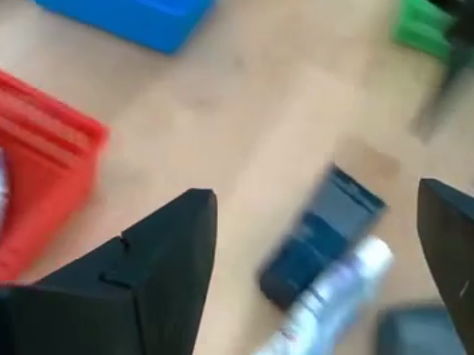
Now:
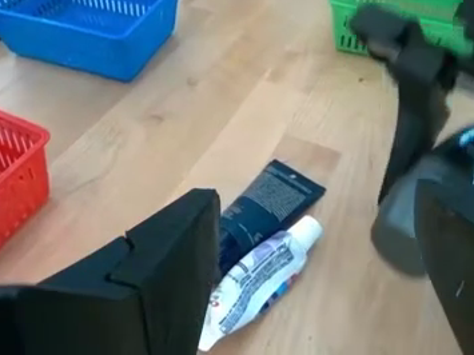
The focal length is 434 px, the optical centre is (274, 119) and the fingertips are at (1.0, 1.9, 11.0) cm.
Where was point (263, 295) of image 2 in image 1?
[338, 327]
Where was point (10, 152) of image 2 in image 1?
[54, 140]
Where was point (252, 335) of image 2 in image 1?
out of view
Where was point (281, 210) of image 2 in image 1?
[345, 226]
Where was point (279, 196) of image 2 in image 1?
[342, 210]
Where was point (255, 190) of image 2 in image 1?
[321, 204]
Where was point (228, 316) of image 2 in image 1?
[307, 350]
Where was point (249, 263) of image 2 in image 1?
[324, 292]
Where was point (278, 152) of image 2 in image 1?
[336, 158]
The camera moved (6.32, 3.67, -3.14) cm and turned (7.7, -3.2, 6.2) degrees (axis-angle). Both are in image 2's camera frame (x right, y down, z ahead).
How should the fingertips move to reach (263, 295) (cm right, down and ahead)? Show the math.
Same point in image 1: (338, 327)
Lens distortion: small
Without the rotation = (338, 327) rotated by (-7.7, 3.2, -6.2) degrees = (397, 397)
Disparity in x = 397 − 263 = 134 px
Pixels from centre = 397 − 274 = 123 px
Depth = (focal length × move right − pixels from centre × move ahead) / disparity = (434 × 6.32 − 123 × (-3.14)) / 134 = (2742.88 − (-386.22)) / 134 = 3129.1 / 134 = 23.4 cm
Right of the camera = (x − centre x) × depth / focal length = (263 − 274) × 23.4 / 434 = -0.6 cm
Down from the camera = (y − centre y) × depth / focal length = (295 − 119) × 23.4 / 434 = 9.5 cm
From the fingertips = (right, down, depth) − fingertips = (-0.6, 9.5, 23.4) − (1.0, 1.9, 11.0) = (-1.6, 7.6, 12.4) cm
If I closed now, would that point be between the fingertips? no
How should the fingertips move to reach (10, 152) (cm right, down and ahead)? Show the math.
Same point in image 1: (54, 140)
Lens distortion: small
Without the rotation = (54, 140) rotated by (-7.7, 3.2, -6.2) degrees = (86, 220)
Disparity in x = 86 − 10 = 76 px
Pixels from centre = 86 − 274 = -188 px
Depth = (focal length × move right − pixels from centre × move ahead) / disparity = (434 × 6.32 − (-188) × (-3.14)) / 76 = (2742.88 − 590.32) / 76 = 2152.56 / 76 = 28.3 cm
Right of the camera ≈ -17.4 cm
Down from the camera ≈ 2.2 cm
From the fingertips = (right, down, depth) − fingertips = (-17.4, 2.2, 28.3) − (1.0, 1.9, 11.0) = (-18.4, 0.3, 17.3) cm
If I closed now, would that point be between the fingertips? no
